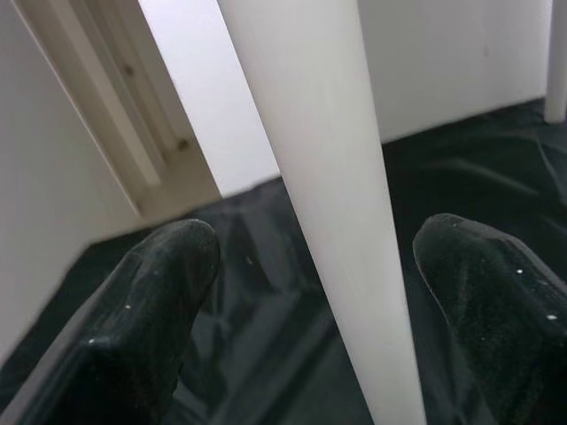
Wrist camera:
From the viewpoint of this photo, the surface at 181,336 is 2.9 inches away.
The surface at 467,289 appears at a camera distance of 2.9 inches.
The distance from the camera to the surface at 222,188 is 26.4 inches.
The depth of the surface at 459,270 is 3.0 inches.
In this image, the depth of the surface at 510,302 is roughly 2.5 inches.
From where the picture was taken, the surface at 469,339 is about 2.9 inches away.
